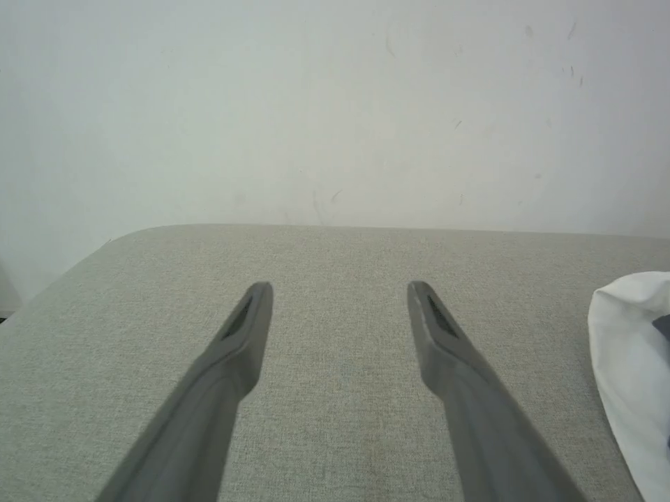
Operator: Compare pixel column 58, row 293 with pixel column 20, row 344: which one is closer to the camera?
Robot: pixel column 20, row 344
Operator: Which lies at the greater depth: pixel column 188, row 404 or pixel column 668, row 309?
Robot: pixel column 668, row 309
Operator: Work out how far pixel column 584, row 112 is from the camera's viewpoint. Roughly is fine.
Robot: 510 mm
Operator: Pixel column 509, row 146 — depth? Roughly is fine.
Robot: 549 mm
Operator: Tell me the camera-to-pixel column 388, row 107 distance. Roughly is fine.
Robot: 534 mm
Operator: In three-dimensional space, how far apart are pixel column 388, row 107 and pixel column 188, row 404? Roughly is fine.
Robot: 544 mm
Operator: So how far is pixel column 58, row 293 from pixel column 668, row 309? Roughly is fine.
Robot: 523 mm
